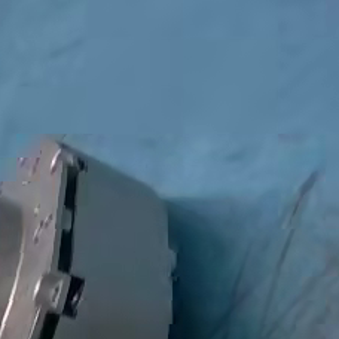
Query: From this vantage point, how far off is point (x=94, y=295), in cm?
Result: 12.6 centimeters.
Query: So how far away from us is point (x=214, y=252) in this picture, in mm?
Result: 161 millimeters.
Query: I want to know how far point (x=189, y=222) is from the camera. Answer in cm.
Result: 17.3 centimeters.
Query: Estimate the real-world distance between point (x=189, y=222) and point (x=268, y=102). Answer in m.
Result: 0.041 meters.
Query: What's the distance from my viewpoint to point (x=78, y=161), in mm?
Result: 142 millimeters.
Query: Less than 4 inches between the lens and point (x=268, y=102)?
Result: No.
